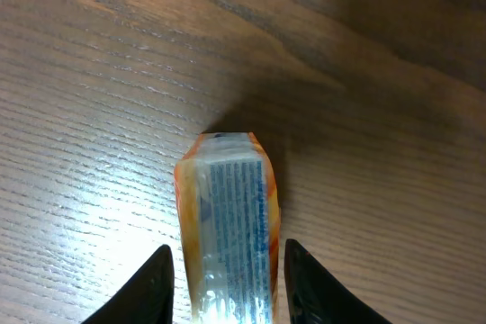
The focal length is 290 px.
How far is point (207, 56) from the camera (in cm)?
12.3
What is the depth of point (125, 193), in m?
0.135
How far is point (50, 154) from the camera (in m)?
0.131
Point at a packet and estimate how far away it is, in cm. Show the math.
Location: (226, 188)
Edges: (180, 234), (279, 224)
Apparent size = √((279 - 180)² + (234 - 224)²) = 100 px
Physical size ≈ 2.9 cm
Depth = focal length · physical size / apparent size = 290 · 2.9 / 100 = 8.4 cm
